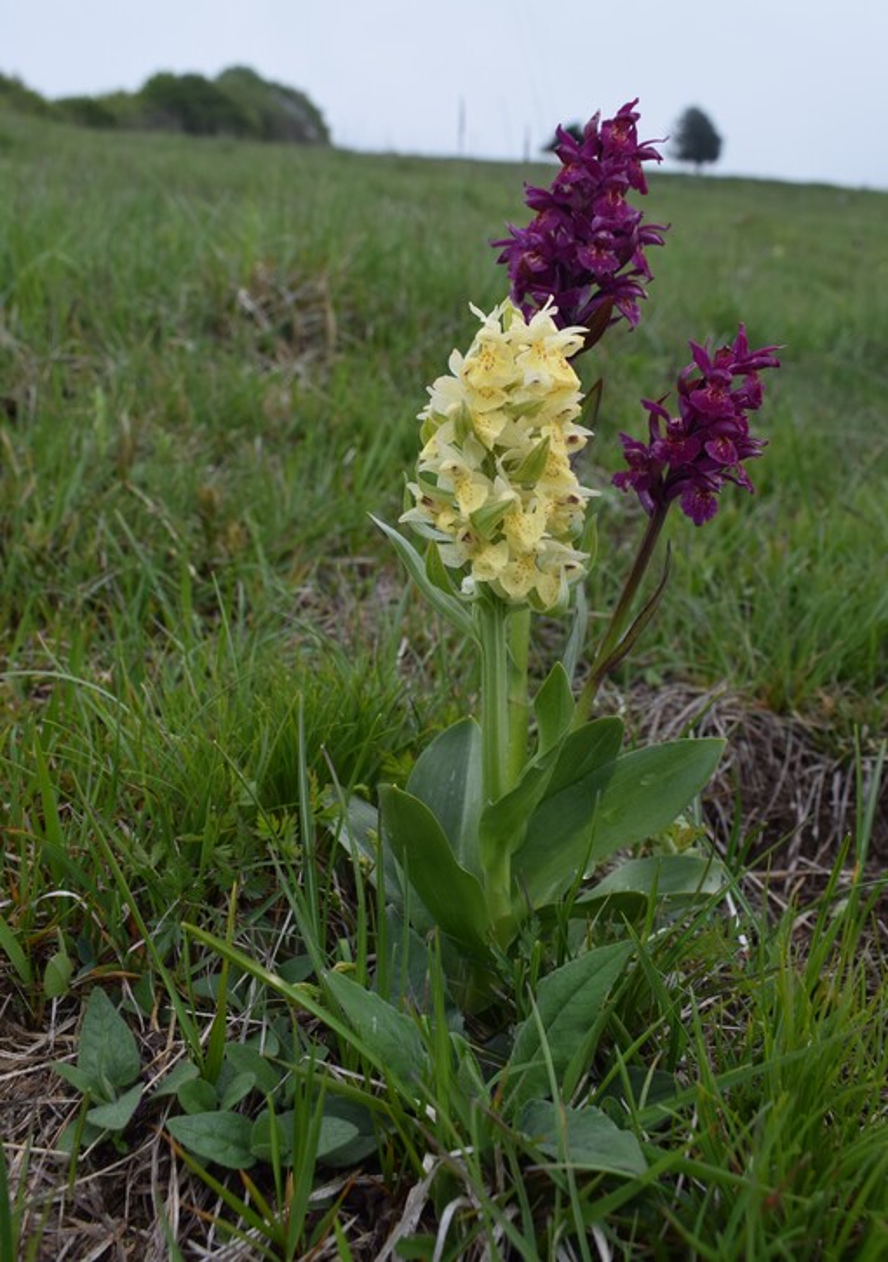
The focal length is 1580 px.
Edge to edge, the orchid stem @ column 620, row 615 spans 0.5 cm.
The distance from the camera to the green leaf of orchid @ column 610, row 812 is 45.0 cm.
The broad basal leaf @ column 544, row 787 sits 42.0 cm from the camera.
